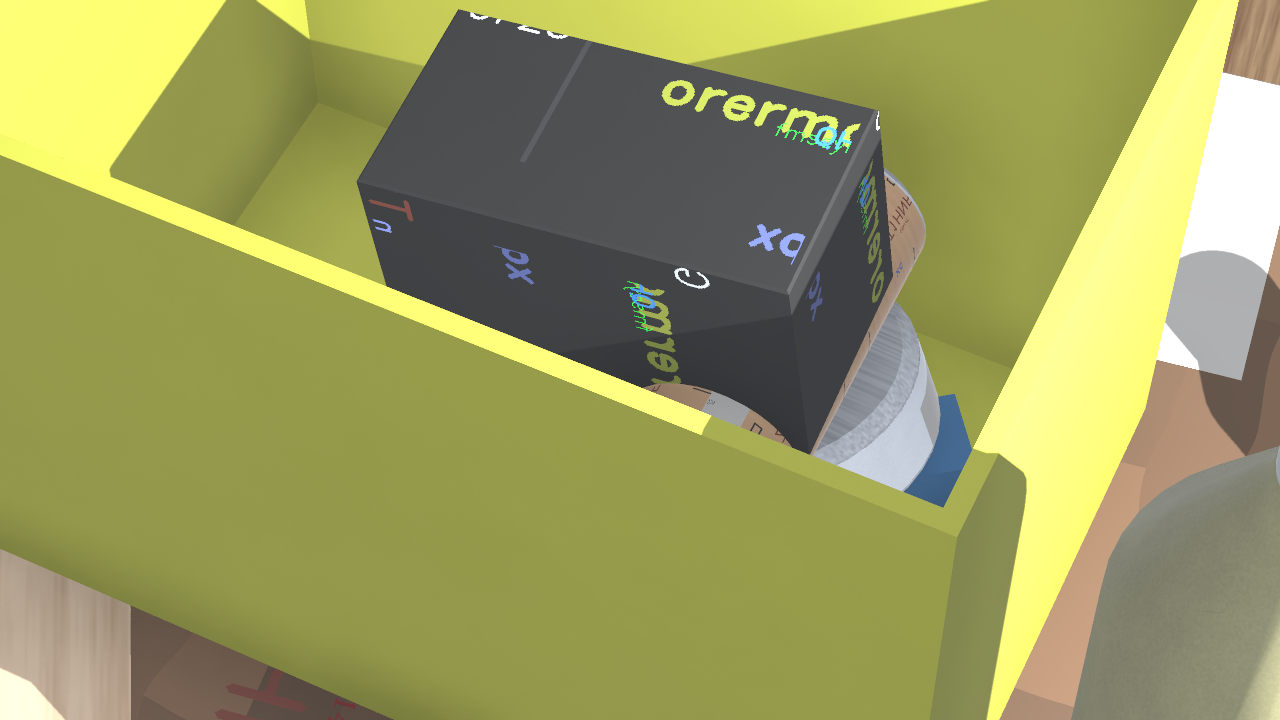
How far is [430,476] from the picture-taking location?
84.0cm

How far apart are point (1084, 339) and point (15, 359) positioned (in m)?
0.292

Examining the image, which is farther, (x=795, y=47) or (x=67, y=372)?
(x=795, y=47)

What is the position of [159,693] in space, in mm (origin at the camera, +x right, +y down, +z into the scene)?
(-143, 100, 975)

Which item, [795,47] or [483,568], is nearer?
[483,568]

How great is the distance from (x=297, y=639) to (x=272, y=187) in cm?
18.6

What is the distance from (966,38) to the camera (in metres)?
0.921

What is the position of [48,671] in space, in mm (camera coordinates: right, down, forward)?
(-177, 93, 979)

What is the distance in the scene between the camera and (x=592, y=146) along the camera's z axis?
88.2 centimetres

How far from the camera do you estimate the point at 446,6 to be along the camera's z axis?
1.022 metres

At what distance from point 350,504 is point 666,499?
115 mm

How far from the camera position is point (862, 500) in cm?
75.4

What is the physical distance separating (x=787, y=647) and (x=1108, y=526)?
21.2 cm

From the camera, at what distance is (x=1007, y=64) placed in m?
0.922

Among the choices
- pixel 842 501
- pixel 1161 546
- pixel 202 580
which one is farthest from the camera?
pixel 202 580

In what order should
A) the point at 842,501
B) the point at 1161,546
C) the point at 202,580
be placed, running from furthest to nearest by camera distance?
1. the point at 202,580
2. the point at 842,501
3. the point at 1161,546

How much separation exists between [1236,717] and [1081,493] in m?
0.263

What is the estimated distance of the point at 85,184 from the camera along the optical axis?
806 millimetres

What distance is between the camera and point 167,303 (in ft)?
2.729

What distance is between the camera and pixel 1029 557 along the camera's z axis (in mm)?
891

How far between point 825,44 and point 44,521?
0.271 metres

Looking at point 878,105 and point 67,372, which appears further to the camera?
point 878,105

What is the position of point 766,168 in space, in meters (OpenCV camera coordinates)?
(0.034, -0.051, 0.870)
